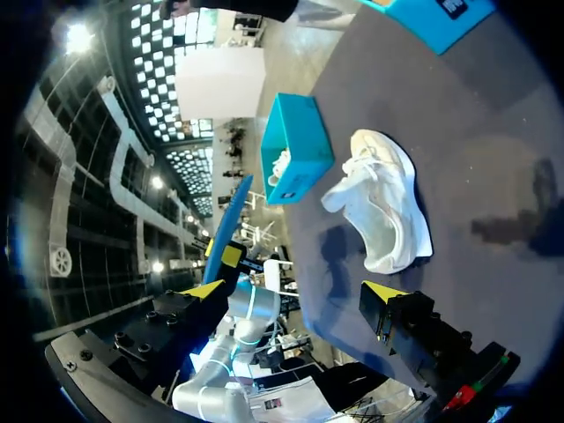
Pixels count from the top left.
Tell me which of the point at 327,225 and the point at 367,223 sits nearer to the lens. the point at 367,223
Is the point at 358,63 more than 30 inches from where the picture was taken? no
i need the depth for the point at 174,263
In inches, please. about 248.2 inches
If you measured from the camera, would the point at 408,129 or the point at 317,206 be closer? the point at 408,129
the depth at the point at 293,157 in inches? about 19.0 inches
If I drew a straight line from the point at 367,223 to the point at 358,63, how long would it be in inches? about 16.3 inches
